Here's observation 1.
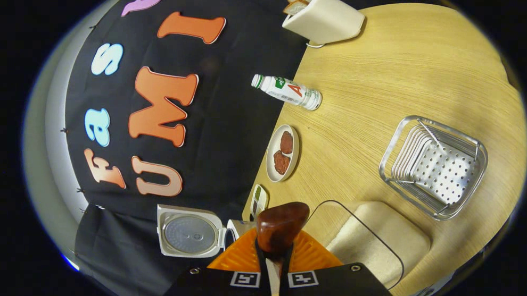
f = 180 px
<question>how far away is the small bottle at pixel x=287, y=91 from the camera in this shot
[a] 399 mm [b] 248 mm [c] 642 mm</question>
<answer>[a]</answer>
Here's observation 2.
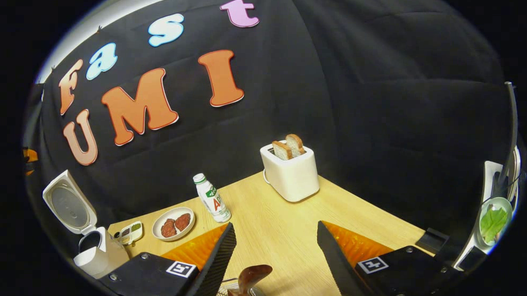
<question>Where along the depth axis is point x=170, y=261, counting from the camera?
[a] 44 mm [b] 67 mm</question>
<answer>[b]</answer>
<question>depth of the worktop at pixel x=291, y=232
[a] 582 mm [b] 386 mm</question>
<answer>[b]</answer>
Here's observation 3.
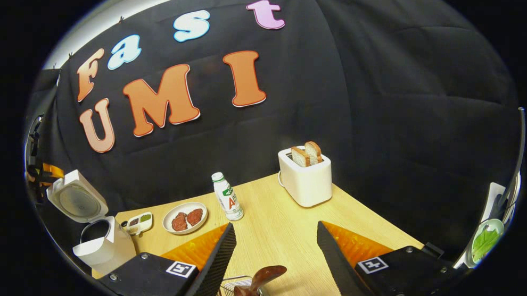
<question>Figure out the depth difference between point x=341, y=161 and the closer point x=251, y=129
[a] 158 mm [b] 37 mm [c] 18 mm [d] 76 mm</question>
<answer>[a]</answer>
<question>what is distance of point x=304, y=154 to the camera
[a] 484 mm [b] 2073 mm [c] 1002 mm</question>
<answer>[a]</answer>
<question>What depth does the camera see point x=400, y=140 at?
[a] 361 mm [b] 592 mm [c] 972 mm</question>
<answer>[b]</answer>
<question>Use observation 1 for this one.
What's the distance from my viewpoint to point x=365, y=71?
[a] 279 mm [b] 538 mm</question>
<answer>[a]</answer>
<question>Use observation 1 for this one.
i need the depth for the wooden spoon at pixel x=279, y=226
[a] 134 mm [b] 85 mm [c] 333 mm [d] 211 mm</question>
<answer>[b]</answer>
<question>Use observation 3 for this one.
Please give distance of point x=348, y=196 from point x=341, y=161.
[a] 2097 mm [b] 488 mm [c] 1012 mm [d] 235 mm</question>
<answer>[b]</answer>
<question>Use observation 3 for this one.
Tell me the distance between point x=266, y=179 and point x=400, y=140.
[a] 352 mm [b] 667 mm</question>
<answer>[b]</answer>
